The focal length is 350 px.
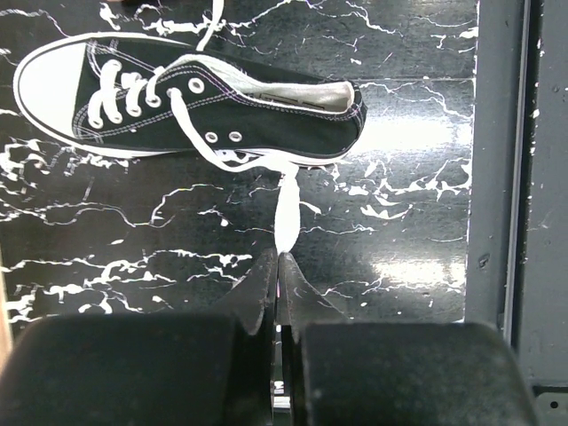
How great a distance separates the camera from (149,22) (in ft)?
0.894

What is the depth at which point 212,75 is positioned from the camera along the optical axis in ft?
0.676

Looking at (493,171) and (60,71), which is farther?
(493,171)

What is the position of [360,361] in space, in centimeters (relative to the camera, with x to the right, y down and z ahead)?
(0.7, 1.3, 3.2)

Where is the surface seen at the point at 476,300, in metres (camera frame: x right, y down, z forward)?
(0.156, 0.069, 0.280)

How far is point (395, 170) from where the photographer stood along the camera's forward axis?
0.891 feet

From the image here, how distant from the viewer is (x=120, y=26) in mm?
275

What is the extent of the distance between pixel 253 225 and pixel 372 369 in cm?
25.6

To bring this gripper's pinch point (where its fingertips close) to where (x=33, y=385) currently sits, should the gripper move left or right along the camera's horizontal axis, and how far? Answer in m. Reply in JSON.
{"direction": "left", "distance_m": 0.020}

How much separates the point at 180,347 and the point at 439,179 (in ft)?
0.900

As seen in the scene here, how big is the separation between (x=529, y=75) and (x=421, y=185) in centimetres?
11.4

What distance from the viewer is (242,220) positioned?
0.934 feet

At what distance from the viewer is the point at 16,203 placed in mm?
298

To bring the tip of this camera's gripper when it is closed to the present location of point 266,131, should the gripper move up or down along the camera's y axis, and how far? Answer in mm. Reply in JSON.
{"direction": "up", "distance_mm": 76}

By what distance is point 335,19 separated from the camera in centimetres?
26.2

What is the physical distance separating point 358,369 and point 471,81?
29.0 cm

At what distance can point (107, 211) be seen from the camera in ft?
0.959

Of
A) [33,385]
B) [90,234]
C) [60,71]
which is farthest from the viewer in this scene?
[90,234]

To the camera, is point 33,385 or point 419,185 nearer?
point 33,385

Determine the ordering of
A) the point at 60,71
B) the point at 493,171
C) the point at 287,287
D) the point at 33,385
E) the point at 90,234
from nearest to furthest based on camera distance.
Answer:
the point at 33,385
the point at 287,287
the point at 60,71
the point at 493,171
the point at 90,234

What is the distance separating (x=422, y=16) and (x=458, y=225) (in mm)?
162

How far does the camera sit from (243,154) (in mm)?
277

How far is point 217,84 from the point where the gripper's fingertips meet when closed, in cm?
12.3

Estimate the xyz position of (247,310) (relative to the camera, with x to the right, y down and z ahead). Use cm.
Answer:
(-0.9, 2.2, 8.2)

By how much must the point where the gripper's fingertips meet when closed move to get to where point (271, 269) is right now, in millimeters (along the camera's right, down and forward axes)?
(-3, -1, -33)

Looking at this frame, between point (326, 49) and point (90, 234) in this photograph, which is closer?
point (326, 49)

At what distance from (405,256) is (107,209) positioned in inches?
9.87
